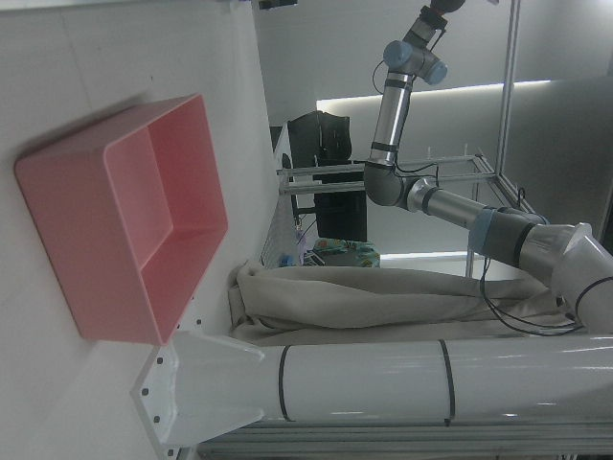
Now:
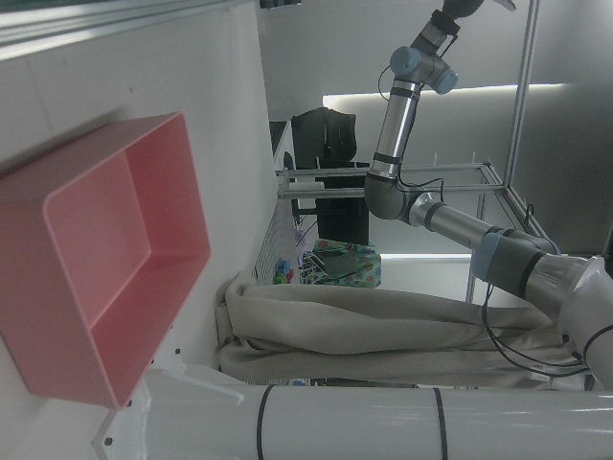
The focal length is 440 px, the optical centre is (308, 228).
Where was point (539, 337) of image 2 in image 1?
[535, 305]
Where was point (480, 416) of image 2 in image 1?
[482, 359]
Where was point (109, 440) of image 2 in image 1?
[146, 390]
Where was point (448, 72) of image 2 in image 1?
[438, 64]
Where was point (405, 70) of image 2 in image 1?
[398, 62]
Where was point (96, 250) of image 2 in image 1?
[129, 218]
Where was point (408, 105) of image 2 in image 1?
[402, 96]
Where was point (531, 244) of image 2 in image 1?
[522, 218]
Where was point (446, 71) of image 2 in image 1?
[436, 63]
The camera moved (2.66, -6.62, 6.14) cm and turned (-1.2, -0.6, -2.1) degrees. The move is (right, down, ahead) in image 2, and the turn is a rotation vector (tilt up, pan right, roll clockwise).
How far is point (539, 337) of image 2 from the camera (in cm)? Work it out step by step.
Same point in image 1: (535, 305)
Lens distortion: small
Corrected for the turn = (535, 305) rotated by (1.2, 0.6, 2.1) degrees = (537, 304)
Parallax in y = 304 − 337 = -33 px
Pixels from centre = 304 − 228 = 76 px
Depth = (focal length × move down − pixels from centre × move ahead) ÷ parallax = (440 × (-6.62) − 76 × 6.14) ÷ (-33) = (-2912.8 − 466.64) ÷ (-33) = -3379.44 ÷ (-33) = 102.4 cm
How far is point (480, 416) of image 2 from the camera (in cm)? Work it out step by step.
Same point in image 1: (482, 359)
Lens distortion: small
Corrected for the turn = (482, 359) rotated by (1.2, 0.6, 2.1) degrees = (482, 356)
Parallax in y = 356 − 416 = -60 px
Pixels from centre = 356 − 228 = 128 px
Depth = (focal length × move down − pixels from centre × move ahead) ÷ parallax = (440 × (-6.62) − 128 × 6.14) ÷ (-60) = (-2912.8 − 785.92) ÷ (-60) = -3698.72 ÷ (-60) = 61.6 cm
